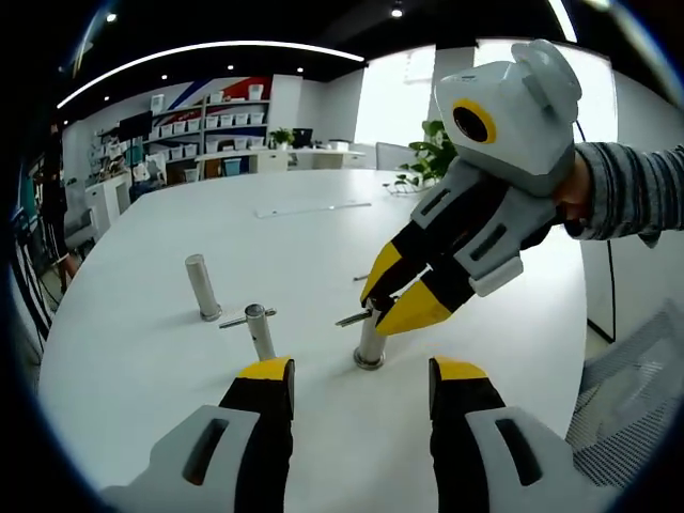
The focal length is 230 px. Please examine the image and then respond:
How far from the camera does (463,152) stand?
0.121 meters

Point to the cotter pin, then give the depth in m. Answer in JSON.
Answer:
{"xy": [352, 319], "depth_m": 0.151}

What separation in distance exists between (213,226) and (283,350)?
33.2cm

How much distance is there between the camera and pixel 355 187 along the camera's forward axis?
768 millimetres

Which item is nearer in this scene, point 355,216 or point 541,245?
point 355,216

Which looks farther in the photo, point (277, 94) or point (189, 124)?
point (277, 94)

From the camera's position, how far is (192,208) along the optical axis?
45.6 centimetres

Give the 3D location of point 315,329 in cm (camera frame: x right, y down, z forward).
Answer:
(-3.7, 6.3, 20.1)

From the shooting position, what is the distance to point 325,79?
4.139 metres

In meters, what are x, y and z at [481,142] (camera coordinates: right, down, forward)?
(0.063, -0.060, 0.090)

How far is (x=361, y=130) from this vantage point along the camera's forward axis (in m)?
3.768

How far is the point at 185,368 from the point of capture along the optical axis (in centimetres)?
13.3

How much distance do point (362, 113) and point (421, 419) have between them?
456.2 centimetres

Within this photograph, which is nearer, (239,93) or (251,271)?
(251,271)

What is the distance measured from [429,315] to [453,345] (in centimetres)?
10.5

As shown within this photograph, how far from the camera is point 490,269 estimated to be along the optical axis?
0.334ft

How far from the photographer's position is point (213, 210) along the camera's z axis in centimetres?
45.6

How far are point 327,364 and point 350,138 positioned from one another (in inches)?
183.54
